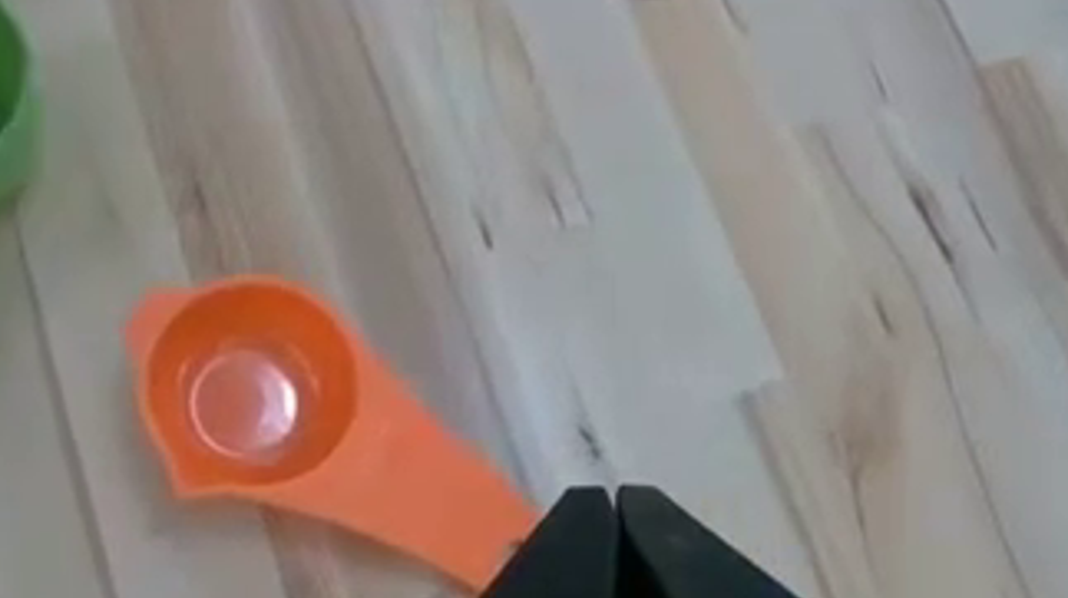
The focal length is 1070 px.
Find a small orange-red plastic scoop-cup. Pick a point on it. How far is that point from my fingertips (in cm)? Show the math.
Where the fingertips would meet: at (615, 535), depth: about 10.9 cm
Small orange-red plastic scoop-cup: at (286, 424), depth: about 31.1 cm
Forward = object depth - fingertip depth = 31.1 - 10.9 = 20.2 cm
Right of the fingertips: about -7.6 cm
Down from the fingertips: about 0.2 cm
Straight-line distance = sqrt(forward^2 + right^2 + down^2) = sqrt(20.2^2 + (-7.6)^2 + 0.2^2) = 21.6 cm
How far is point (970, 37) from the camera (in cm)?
41.8
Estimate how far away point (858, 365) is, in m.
0.365
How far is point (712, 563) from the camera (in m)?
0.085
